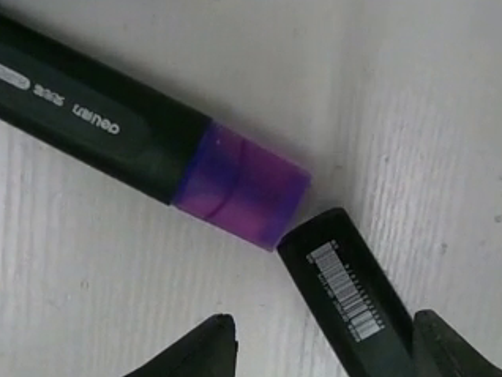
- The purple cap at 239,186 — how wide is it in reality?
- Roughly 1.2 inches.
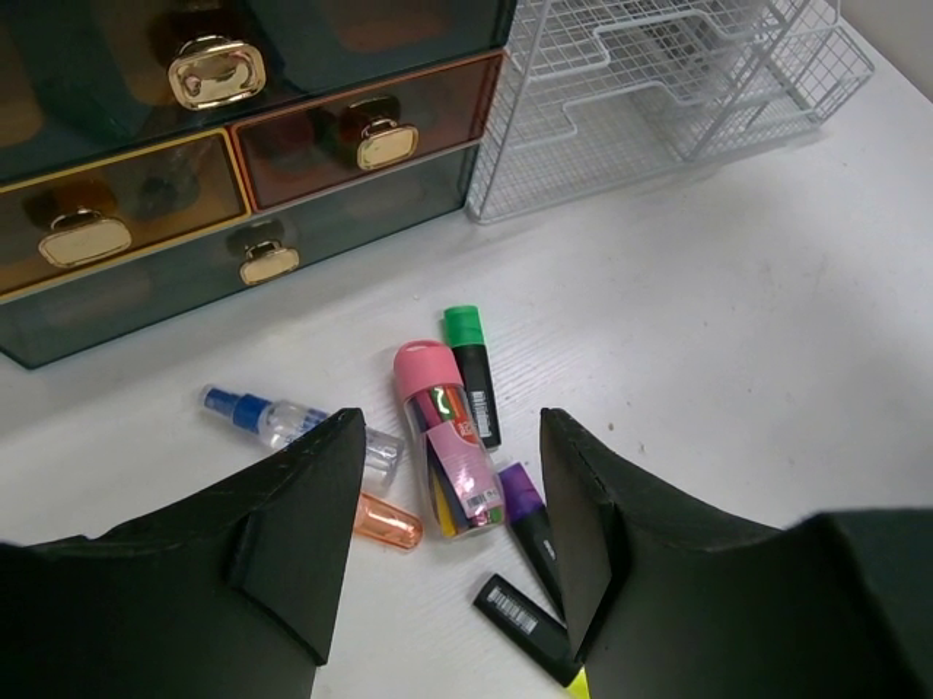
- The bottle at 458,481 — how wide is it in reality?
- Roughly 1.5 inches.
